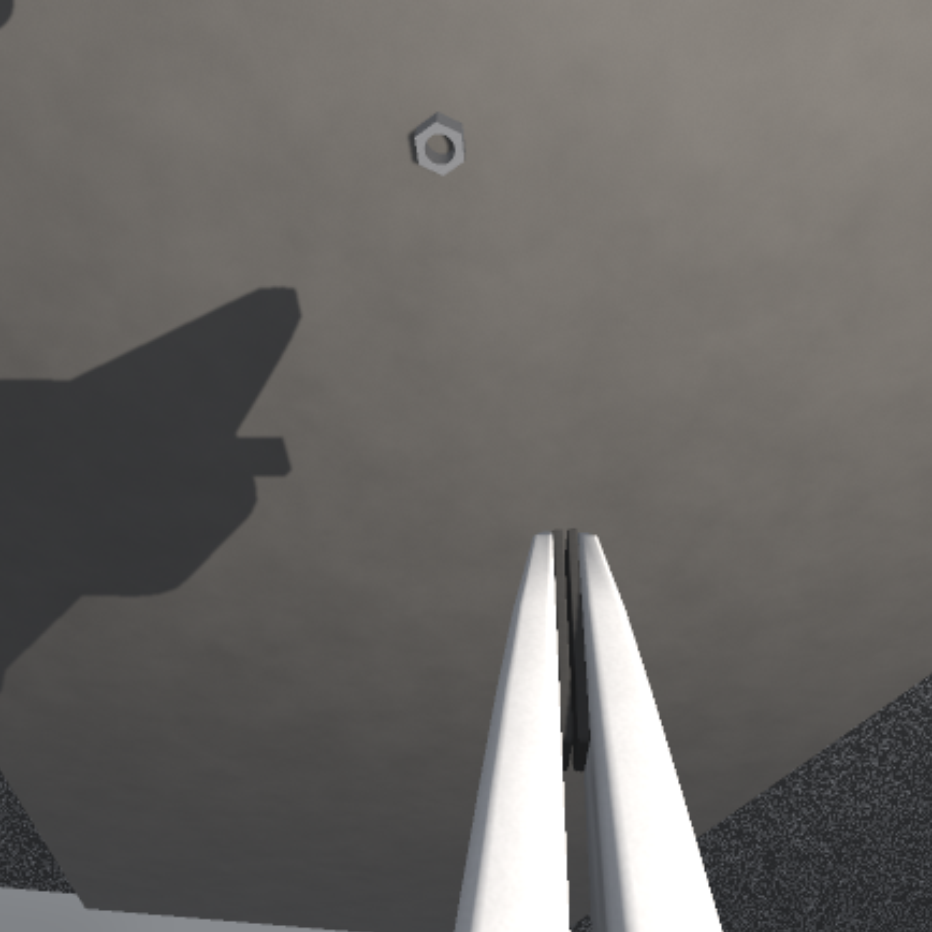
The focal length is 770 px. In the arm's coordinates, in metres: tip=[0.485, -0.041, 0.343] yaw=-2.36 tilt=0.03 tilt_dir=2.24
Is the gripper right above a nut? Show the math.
Nut: at (447, 129)
Spot straight below the gripper: (543, 54)
Offset right in the picture ≈ -0.037 m
Offset up in the picture ≈ -0.025 m
Picture right, in the arm's axes = (cos(yaw), sin(yaw)) = (cos(-2.36), sin(-2.36)) = (-0.710, -0.704)
Picture up, in the arm's axes = (-sin(yaw), cos(yaw)) = (0.704, -0.710)
Move = offset right * picture right + offset up * picture up = -0.037 * (-0.710, -0.704) + (-0.025) * (0.704, -0.710) = (0.009, 0.044) m
New position = tip + move = (0.485, -0.041) + (0.009, 0.044) = (0.494, 0.003) m
Distance to move = sqrt(0.009^2 + 0.044^2) = 0.045 m
Lined up (within 0.02 m)? 0.045 >= 0.02, so no
